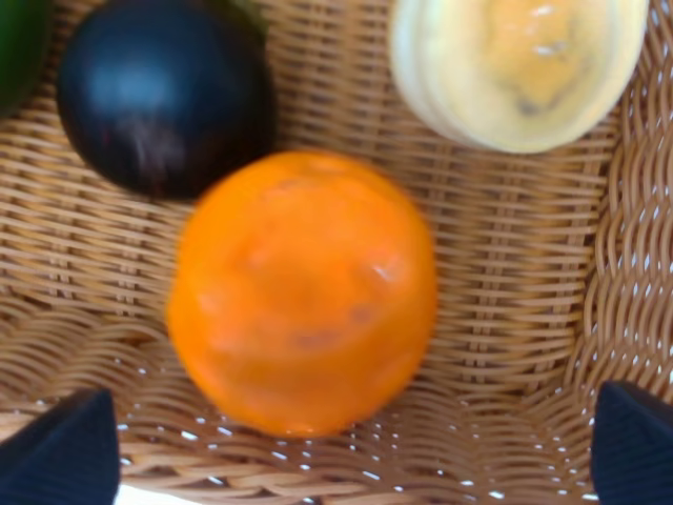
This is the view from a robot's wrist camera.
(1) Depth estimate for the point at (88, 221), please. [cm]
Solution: 22.7 centimeters
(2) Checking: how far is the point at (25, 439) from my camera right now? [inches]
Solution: 3.8 inches
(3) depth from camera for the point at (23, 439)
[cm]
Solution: 9.7 centimeters
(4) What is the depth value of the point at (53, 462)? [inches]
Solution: 3.8 inches
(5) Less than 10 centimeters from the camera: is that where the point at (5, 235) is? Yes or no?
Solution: no
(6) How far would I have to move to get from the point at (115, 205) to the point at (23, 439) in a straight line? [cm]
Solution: 14.3 centimeters
